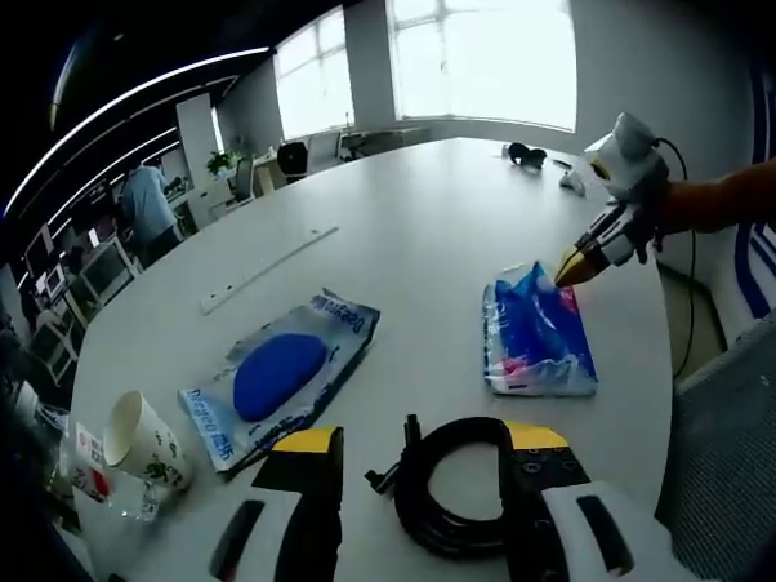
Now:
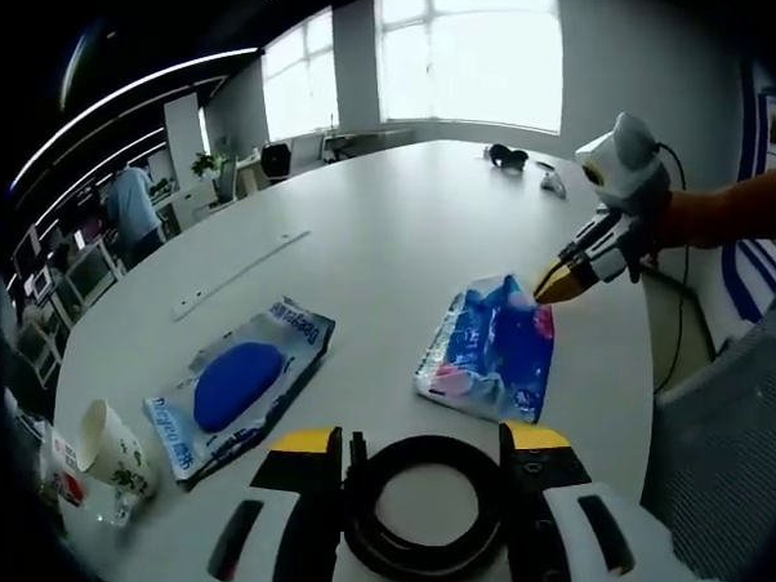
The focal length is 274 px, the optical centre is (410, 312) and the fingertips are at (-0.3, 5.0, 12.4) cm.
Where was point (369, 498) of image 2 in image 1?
[421, 478]
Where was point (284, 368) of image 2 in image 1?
[329, 357]
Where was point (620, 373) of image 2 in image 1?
[642, 356]
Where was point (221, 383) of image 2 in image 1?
[261, 374]
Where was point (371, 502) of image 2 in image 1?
[424, 481]
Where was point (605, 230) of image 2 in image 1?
[613, 219]
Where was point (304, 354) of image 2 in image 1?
[350, 343]
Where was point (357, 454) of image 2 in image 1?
[412, 435]
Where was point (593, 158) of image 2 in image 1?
[599, 155]
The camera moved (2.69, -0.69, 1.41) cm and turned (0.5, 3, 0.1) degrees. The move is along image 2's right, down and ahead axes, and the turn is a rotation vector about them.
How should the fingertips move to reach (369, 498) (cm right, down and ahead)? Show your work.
In image 1: (421, 478)
Lens distortion: too large to triangulate
Depth by eye: about 14.4 cm
Right of the camera: about -2.7 cm
Down from the camera: about 11.9 cm
From the fingertips = (right, down, depth) - fingertips = (-2.7, 11.9, 14.4) - (-0.3, 5.0, 12.4) = (-2.4, 6.9, 2.0) cm
Between the fingers? no
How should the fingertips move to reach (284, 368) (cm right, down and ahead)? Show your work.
In image 1: (329, 357)
Lens distortion: too large to triangulate
Depth by eye: about 23.0 cm
Right of the camera: about -11.7 cm
Down from the camera: about 5.2 cm
From the fingertips = (right, down, depth) - fingertips = (-11.7, 5.2, 23.0) - (-0.3, 5.0, 12.4) = (-11.4, 0.2, 10.6) cm
Between the fingers? no
